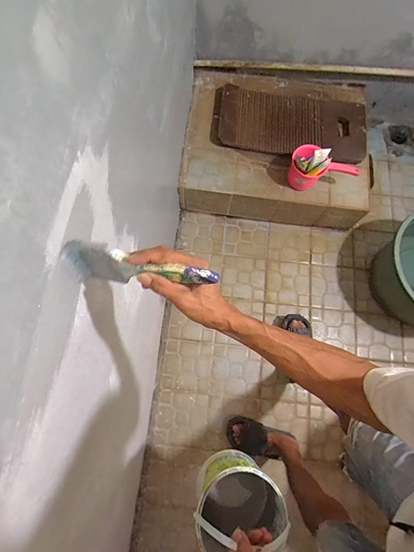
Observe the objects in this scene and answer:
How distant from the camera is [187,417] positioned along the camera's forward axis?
3.979 feet

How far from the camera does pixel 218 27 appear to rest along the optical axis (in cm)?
133.2

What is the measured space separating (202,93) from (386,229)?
3.492ft

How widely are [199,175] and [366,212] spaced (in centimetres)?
70.9

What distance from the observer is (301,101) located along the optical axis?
57.62 inches

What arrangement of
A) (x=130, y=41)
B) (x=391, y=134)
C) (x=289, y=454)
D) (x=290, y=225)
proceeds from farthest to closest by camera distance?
(x=391, y=134) > (x=290, y=225) > (x=289, y=454) > (x=130, y=41)

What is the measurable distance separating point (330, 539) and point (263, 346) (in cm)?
51.0

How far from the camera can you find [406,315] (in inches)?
51.02

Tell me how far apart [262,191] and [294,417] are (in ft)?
3.031

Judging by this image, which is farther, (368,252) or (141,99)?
(368,252)

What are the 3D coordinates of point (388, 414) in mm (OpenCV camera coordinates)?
(195, 149, 331)

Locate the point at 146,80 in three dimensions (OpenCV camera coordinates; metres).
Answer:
(-0.135, -0.434, 0.683)

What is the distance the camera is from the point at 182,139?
131.8 cm

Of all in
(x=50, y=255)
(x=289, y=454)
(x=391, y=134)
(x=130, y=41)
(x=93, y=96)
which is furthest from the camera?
(x=391, y=134)

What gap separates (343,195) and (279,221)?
11.21 inches

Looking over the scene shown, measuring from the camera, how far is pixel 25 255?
0.309 metres

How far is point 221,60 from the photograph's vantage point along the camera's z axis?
142.9 cm

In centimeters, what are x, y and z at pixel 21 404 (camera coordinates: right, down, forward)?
(-19.6, 13.6, 32.5)

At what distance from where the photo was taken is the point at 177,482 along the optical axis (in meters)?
1.160

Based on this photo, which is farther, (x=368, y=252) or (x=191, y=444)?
(x=368, y=252)

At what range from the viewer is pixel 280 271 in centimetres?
138.9

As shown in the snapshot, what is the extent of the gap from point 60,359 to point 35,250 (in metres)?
0.159

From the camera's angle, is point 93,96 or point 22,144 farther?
point 93,96
